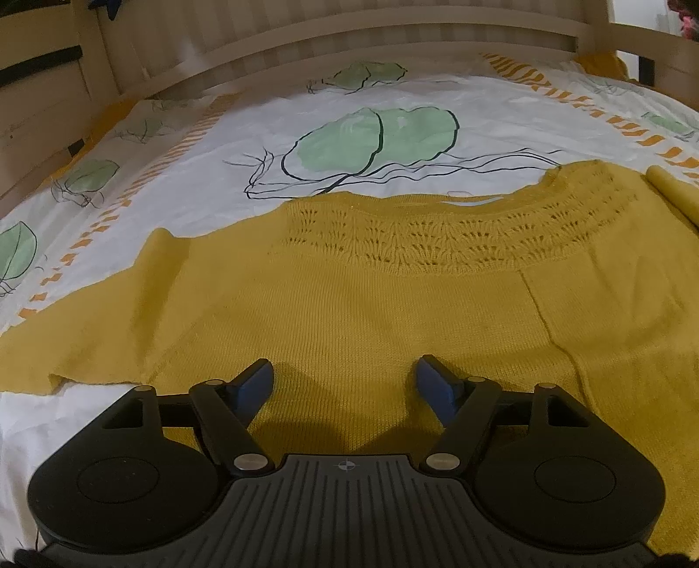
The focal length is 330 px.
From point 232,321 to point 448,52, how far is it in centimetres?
108.4

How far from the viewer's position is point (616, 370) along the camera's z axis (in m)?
0.097

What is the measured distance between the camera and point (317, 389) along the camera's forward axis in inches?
5.03

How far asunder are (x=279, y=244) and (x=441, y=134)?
0.246 metres

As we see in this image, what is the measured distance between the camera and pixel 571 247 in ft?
0.498

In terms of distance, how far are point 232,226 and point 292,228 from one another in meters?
0.063

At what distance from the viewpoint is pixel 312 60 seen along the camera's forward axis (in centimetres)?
86.5

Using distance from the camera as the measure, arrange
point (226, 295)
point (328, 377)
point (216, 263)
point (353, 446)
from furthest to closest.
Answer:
point (216, 263) → point (226, 295) → point (328, 377) → point (353, 446)

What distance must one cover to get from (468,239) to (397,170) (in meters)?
0.132

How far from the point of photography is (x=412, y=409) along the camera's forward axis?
115mm

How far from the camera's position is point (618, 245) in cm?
14.2

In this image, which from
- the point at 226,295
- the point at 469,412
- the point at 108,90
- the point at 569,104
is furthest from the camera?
the point at 108,90

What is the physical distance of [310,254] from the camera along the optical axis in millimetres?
197

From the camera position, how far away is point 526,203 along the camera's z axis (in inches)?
7.44

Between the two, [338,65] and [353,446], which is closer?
[353,446]

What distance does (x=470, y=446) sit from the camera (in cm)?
6.4

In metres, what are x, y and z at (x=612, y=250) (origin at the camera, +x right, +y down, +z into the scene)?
(0.157, -0.025, 0.142)

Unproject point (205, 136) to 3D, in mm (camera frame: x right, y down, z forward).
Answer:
(-306, -339, 604)

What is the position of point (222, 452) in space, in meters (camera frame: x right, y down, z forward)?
(-0.027, 0.036, 0.062)

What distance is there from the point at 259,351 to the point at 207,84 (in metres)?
1.172

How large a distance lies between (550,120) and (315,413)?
45.9 centimetres

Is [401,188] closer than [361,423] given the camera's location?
No
